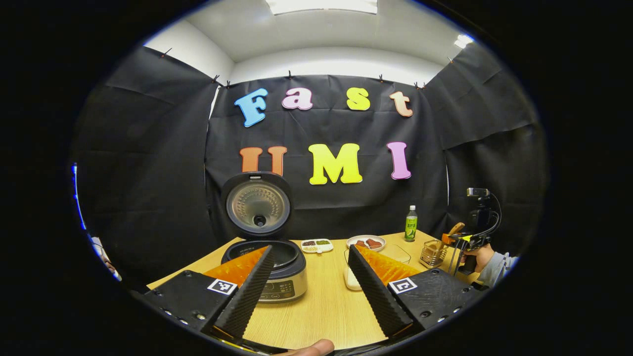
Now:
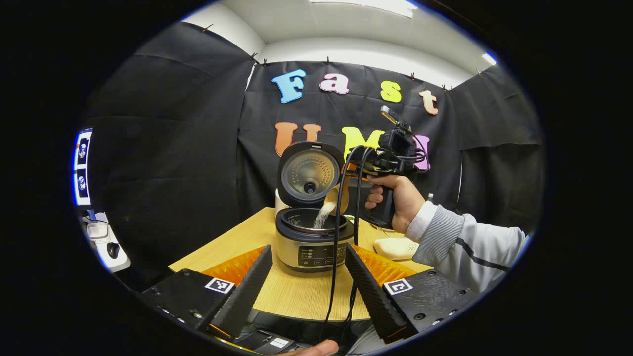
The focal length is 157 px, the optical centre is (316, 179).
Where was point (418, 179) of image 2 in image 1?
[399, 189]
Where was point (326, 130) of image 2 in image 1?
[292, 151]
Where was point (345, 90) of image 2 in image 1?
[308, 104]
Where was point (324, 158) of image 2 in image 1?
[267, 188]
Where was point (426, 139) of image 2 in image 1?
[402, 145]
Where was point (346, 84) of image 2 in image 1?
[310, 98]
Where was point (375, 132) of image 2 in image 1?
[344, 146]
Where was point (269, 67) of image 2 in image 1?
[232, 90]
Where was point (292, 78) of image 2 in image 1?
[254, 99]
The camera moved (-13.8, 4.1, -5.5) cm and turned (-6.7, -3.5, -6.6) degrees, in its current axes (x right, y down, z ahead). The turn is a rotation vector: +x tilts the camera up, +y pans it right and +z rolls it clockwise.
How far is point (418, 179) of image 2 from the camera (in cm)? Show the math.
Match in image 1: (399, 189)
Lens distortion: too large to triangulate
Depth by eye ~ 100.6 cm
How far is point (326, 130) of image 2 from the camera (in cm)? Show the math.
Match in image 1: (292, 151)
Lens distortion: too large to triangulate
Depth by eye ~ 103.2 cm
